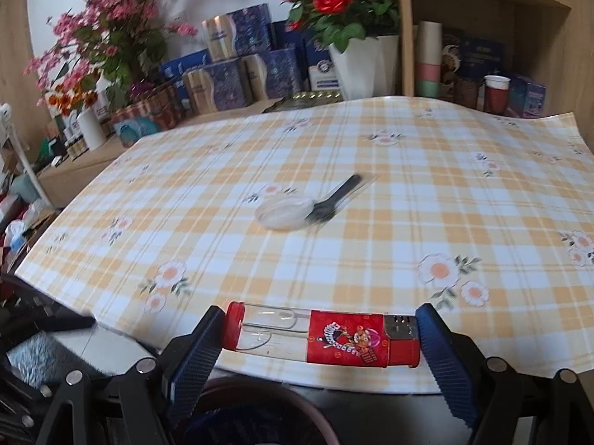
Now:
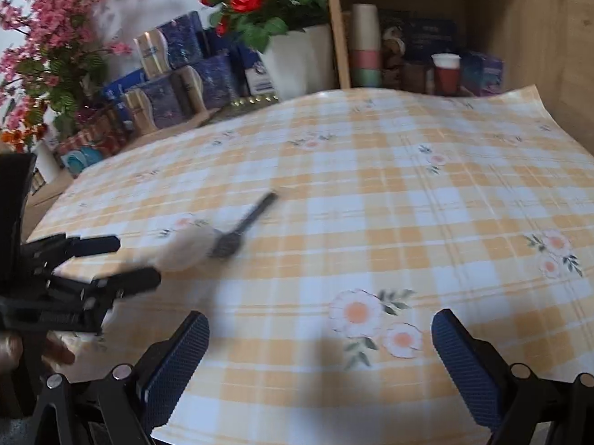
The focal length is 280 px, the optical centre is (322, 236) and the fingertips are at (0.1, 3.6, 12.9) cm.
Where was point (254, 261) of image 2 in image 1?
[349, 226]
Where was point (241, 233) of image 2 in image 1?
[334, 202]
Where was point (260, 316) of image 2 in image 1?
[360, 268]
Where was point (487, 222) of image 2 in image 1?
[531, 218]
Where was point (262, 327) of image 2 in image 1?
[363, 276]
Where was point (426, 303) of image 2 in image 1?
[490, 269]
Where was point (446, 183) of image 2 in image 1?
[499, 185]
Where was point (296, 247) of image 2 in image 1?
[386, 218]
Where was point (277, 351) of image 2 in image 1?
[377, 295]
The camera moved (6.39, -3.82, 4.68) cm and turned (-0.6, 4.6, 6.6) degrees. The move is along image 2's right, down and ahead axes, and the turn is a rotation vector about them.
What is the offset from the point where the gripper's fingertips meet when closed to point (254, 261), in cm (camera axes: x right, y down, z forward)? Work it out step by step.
Same point in image 1: (349, 226)
Lens distortion: small
Corrected for the turn = (349, 226) rotated by (0.6, -4.6, -6.6) degrees = (325, 221)
Disparity in x = 325 − 254 = 71 px
Pixels from centre = 325 − 322 = 3 px
Depth = (focal length × move right − pixels from centre × move ahead) ÷ disparity = (280 × 6.39 − 3 × 4.68) ÷ 71 = (1789.2 − 14.04) ÷ 71 = 1775.16 ÷ 71 = 25.0 cm
Right of the camera = (x − centre x) × depth ÷ focal length = (254 − 322) × 25.0 ÷ 280 = -6.1 cm
Down from the camera = (y − centre y) × depth ÷ focal length = (261 − 236) × 25.0 ÷ 280 = 2.2 cm
Offset = (right, down, depth) − fingertips = (-6.1, 2.2, 25.0) − (0.1, 3.6, 12.9) = (-6.2, -1.4, 12.1) cm
Would the fingertips close on that exact spot? no
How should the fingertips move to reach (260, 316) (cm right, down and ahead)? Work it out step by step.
Same point in image 1: (360, 268)
Lens distortion: small
Corrected for the turn = (360, 268) rotated by (0.6, -4.6, -6.6) degrees = (341, 262)
Disparity in x = 341 − 260 = 81 px
Pixels from centre = 341 − 322 = 19 px
Depth = (focal length × move right − pixels from centre × move ahead) ÷ disparity = (280 × 6.39 − 19 × 4.68) ÷ 81 = (1789.2 − 88.92) ÷ 81 = 1700.28 ÷ 81 = 21.0 cm
Right of the camera ≈ -4.8 cm
Down from the camera ≈ 6.3 cm
Offset = (right, down, depth) − fingertips = (-4.8, 6.3, 21.0) − (0.1, 3.6, 12.9) = (-4.9, 2.7, 8.1) cm
Would the fingertips close on that exact spot? no
